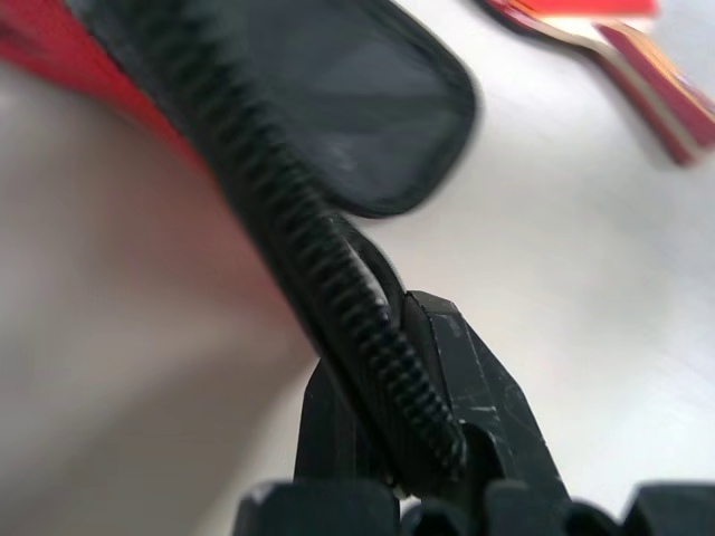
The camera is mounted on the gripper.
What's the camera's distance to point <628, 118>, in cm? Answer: 24.3 cm
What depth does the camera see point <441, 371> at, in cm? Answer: 6.5 cm
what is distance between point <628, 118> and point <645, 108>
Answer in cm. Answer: 1.4 cm
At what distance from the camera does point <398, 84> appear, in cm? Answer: 18.1 cm
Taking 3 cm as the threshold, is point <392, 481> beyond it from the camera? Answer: Yes
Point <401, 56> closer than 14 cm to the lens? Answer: No
